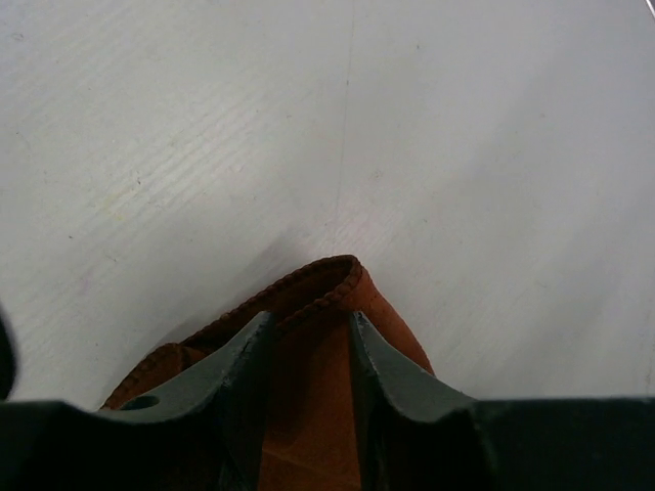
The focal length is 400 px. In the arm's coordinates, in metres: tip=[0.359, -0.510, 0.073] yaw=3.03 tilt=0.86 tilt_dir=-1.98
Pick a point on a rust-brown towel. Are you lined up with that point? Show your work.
Rust-brown towel: at (310, 452)
Where the gripper would land, going straight down: (298, 306)
Offset right in the picture ≈ 0.009 m
Offset up in the picture ≈ -0.069 m
Picture right, in the arm's axes = (cos(yaw), sin(yaw)) = (cos(3.03), sin(3.03)) = (-0.994, 0.111)
Picture up, in the arm's axes = (-sin(yaw), cos(yaw)) = (-0.111, -0.994)
Move = offset right × picture right + offset up × picture up = 0.009 × (-0.994, 0.111) + (-0.069) × (-0.111, -0.994) = (-0.001, 0.070) m
New position = tip + move = (0.359, -0.510) + (-0.001, 0.070) = (0.358, -0.440) m
Length of the move = √((-0.001)² + 0.070²) = 0.070 m
Lined up (within 0.02 m)? 0.070 ≥ 0.02, so no
